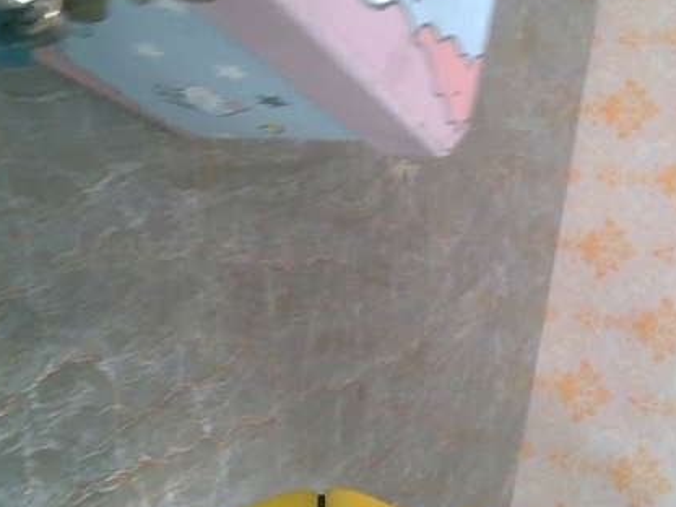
<question>Report the depth value at the spot at column 520, row 489. Report lengths in centimetres. Number only.</question>
<answer>63.6</answer>
<question>Report the depth value at the spot at column 486, row 255. Report lengths in centimetres. Number only.</question>
<answer>41.7</answer>
<question>Report the depth value at the spot at column 281, row 332. Report lengths in centimetres. Number only.</question>
<answer>22.5</answer>
<question>Report the depth value at the spot at column 645, row 231. Report lengths in centimetres. Number only.</question>
<answer>62.5</answer>
<question>Report the depth value at the spot at column 60, row 238. Report lengths in centimetres. Number only.</question>
<answer>14.3</answer>
<question>Report the depth value at the spot at column 528, row 376. Report lengths in centimetres. Number only.</question>
<answer>57.0</answer>
<question>The spot at column 528, row 376 is how far from the spot at column 486, row 255 (centimetres)? Number only.</question>
<answer>20.2</answer>
